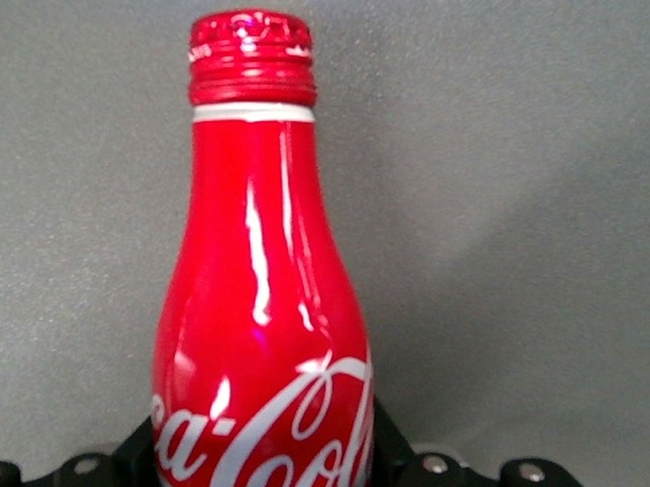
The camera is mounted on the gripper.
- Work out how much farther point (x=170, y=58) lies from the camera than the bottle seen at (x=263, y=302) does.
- 1.5 inches
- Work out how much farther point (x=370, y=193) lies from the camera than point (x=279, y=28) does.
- 1.5 inches
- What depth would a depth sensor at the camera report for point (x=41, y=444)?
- 6.2 inches
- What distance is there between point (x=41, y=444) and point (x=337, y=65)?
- 5.7 inches
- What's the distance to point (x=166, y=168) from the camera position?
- 5.7 inches
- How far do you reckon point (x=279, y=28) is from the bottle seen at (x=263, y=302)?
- 2.2 inches
